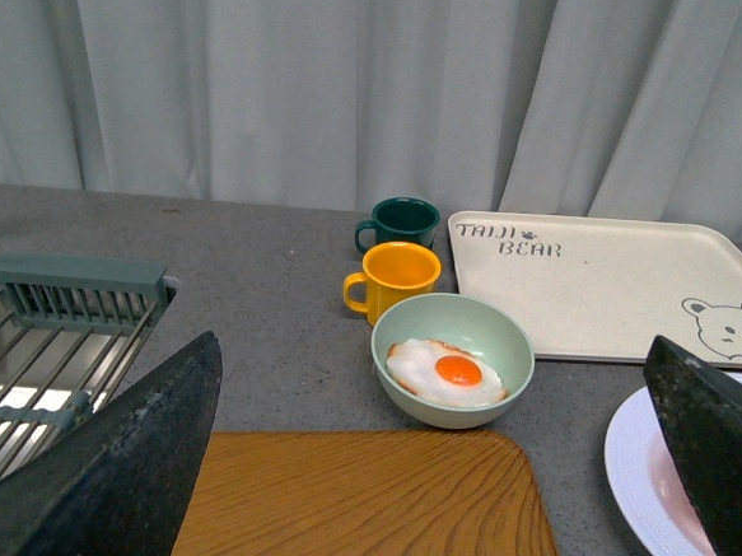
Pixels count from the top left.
1. What advance is still needed to bring the fingertips level with the wooden board at (x=355, y=493) in centimeters?
14.5
2. Depth of the plate at (x=644, y=482) from the viewer in centimeters?
36.4
3. sideways move needed to align with the wooden board at (x=355, y=493) in centimeters? Positive means right.
-2.9
